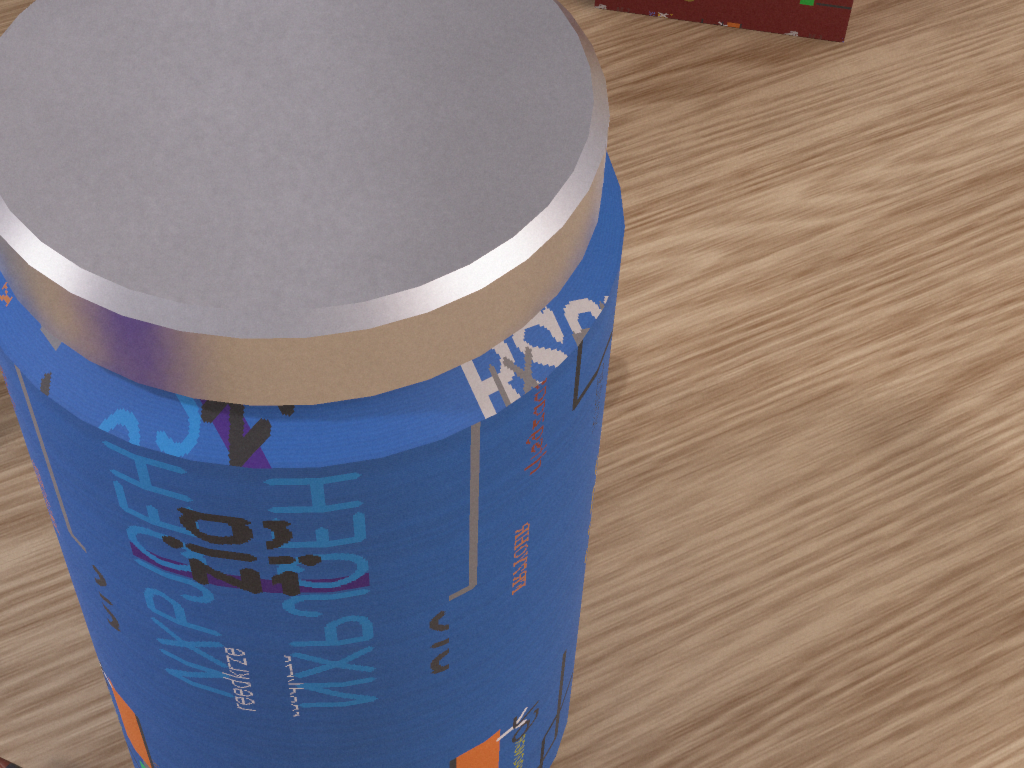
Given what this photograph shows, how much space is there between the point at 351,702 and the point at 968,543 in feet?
0.508

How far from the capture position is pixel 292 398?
0.569ft

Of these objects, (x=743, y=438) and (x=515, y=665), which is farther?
(x=743, y=438)

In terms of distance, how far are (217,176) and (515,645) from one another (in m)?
0.086

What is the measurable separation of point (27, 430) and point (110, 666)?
0.054 m

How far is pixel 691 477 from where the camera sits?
1.091 ft

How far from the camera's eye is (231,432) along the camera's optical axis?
17.7 centimetres

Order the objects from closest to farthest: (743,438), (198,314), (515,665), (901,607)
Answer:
(198,314)
(515,665)
(901,607)
(743,438)

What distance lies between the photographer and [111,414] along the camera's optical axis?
18.0 cm

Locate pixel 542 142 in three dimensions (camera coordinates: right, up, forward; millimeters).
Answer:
(3, 27, 183)

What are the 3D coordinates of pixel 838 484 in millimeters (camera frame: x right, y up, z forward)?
(67, -21, 332)

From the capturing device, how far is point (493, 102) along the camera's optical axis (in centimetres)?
18.7

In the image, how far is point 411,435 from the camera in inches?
7.07

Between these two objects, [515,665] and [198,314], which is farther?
[515,665]

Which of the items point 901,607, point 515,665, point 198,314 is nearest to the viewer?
point 198,314

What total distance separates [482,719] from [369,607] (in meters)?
0.045

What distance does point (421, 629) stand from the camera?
21.0 centimetres

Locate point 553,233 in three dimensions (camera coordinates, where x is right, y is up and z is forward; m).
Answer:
(0.005, 0.016, 0.176)

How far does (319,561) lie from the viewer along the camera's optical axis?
192 mm

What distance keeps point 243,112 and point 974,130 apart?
265 mm

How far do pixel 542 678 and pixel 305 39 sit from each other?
0.351ft

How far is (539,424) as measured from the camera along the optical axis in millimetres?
193

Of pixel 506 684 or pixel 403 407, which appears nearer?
pixel 403 407
